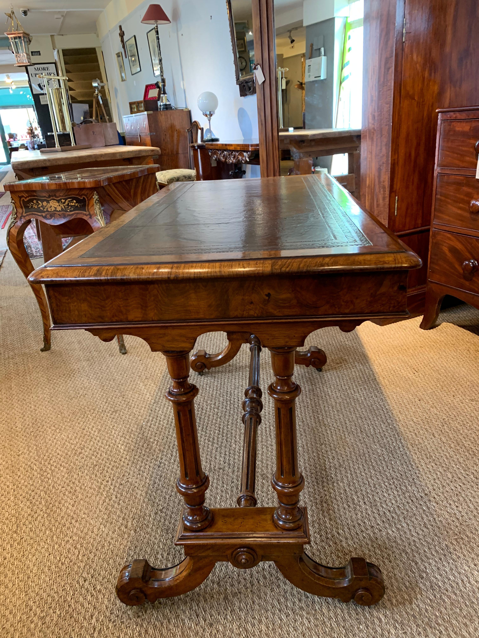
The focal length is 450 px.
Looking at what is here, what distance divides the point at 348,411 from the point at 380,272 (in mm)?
1003

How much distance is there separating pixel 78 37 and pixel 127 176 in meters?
10.5

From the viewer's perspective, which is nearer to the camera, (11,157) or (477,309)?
(477,309)

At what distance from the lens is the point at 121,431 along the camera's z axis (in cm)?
157

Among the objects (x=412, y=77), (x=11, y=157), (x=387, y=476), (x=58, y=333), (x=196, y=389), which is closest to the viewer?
(x=196, y=389)

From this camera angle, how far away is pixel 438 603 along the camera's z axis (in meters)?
0.94

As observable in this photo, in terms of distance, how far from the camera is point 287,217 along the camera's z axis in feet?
3.22

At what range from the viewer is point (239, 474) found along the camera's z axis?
1.34 m

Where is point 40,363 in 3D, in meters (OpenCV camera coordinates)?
(-0.93, 0.21, 2.12)

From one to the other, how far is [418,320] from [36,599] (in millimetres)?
1980

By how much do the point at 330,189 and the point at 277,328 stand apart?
26.8 inches

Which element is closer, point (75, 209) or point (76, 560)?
point (76, 560)

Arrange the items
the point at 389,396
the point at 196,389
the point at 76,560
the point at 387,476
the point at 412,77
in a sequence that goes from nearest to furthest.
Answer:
the point at 196,389 → the point at 76,560 → the point at 387,476 → the point at 389,396 → the point at 412,77

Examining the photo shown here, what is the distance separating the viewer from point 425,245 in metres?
2.32

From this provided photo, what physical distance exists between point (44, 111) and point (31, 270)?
10442mm

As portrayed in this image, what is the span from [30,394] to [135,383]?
0.42 meters

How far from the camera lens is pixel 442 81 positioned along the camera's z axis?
2031 millimetres

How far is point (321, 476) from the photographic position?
1312 mm

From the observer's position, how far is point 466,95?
1977 millimetres

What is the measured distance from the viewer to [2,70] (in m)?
15.5

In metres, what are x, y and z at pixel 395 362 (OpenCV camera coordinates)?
(0.65, 0.18, 1.89)

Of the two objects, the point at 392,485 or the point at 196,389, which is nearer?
the point at 196,389

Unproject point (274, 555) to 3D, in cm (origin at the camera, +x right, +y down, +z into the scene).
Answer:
(7, 49, 93)
